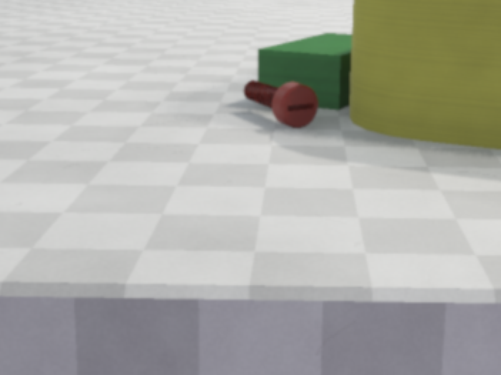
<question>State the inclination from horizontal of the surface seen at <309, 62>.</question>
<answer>90 deg</answer>
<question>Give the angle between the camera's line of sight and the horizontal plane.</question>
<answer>17 deg</answer>
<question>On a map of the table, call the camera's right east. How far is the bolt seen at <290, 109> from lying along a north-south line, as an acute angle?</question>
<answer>27 deg</answer>
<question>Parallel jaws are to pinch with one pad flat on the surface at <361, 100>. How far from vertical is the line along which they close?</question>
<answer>90 deg</answer>
